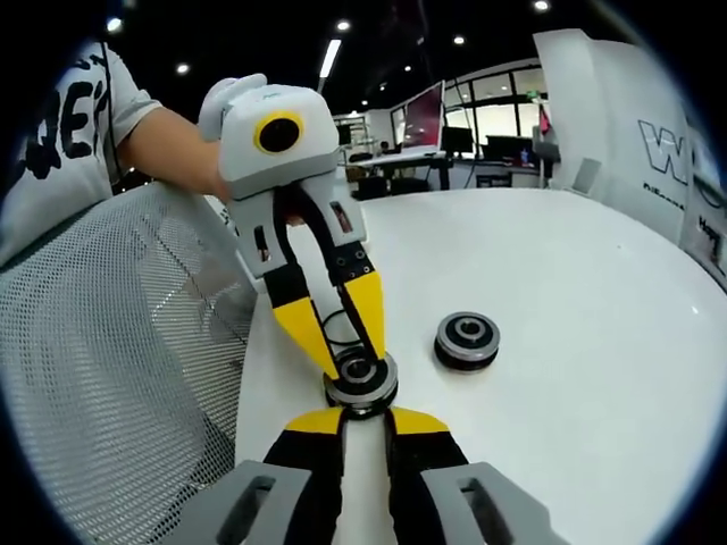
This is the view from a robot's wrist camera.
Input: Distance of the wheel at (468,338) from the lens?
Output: It's about 13.1 centimeters away.
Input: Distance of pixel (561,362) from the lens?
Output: It's about 12.0 centimeters away.
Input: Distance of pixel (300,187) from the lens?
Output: It's about 14.5 centimeters away.
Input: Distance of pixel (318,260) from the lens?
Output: It's about 30.4 centimeters away.
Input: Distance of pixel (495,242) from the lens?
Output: It's about 28.6 centimeters away.
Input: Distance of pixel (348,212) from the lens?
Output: It's about 14.4 centimeters away.
